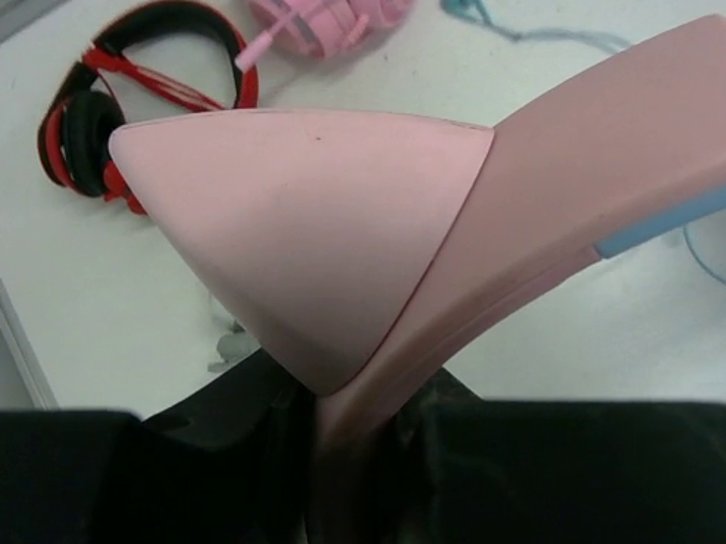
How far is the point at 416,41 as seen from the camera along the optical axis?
0.492m

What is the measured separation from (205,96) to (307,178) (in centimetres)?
45.1

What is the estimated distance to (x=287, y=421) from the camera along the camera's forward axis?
0.082 meters

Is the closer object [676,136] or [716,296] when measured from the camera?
[676,136]

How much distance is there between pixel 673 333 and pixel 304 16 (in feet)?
1.248

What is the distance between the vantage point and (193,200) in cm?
9.4

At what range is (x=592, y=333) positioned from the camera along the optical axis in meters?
0.470

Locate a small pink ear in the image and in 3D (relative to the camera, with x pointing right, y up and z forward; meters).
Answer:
(294, 228), at (-0.011, 0.007, 0.089)

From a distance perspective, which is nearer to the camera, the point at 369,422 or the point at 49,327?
the point at 369,422

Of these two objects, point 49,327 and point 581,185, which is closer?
point 581,185

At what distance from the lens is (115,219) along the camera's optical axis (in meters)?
0.535

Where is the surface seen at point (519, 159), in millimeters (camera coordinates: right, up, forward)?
(23, 16, 82)

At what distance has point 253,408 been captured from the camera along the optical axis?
0.081 metres

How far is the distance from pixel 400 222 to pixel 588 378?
0.436 metres

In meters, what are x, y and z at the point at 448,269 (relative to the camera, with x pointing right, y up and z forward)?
(0.012, 0.000, 0.079)

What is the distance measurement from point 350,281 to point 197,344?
46.5 centimetres

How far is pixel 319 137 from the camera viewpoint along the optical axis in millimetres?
94

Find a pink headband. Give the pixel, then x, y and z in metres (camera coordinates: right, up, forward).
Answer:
[631, 140], at (0.034, 0.017, 0.072)

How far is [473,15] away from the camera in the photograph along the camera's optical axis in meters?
0.484
